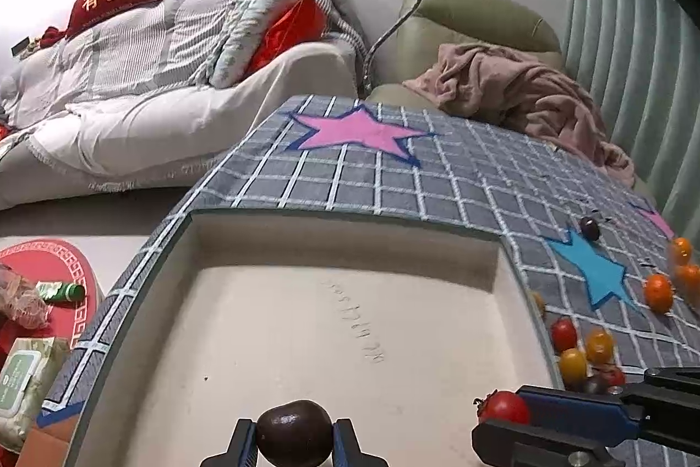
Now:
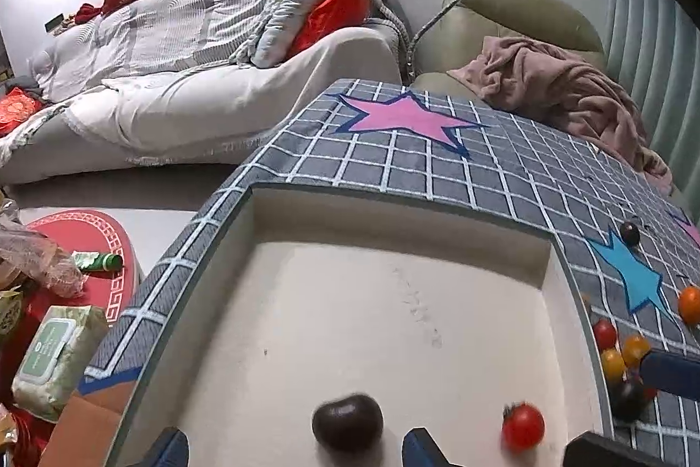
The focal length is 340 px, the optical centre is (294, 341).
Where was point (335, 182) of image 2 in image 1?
[282, 201]
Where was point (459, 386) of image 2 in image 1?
[408, 400]
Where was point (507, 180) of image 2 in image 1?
[459, 186]
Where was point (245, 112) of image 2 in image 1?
[203, 134]
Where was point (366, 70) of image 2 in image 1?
[320, 86]
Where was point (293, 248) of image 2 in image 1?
[236, 272]
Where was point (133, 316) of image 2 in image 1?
[84, 349]
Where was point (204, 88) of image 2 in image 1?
[164, 111]
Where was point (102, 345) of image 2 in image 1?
[57, 378]
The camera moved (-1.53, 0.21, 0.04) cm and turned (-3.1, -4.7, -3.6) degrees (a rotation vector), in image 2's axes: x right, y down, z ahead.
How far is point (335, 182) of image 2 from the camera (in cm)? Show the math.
In image 1: (282, 201)
Lens distortion: too large to triangulate
Depth ~ 25.9 cm
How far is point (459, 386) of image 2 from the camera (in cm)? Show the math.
In image 1: (408, 400)
Lens distortion: too large to triangulate
Depth ~ 15.3 cm
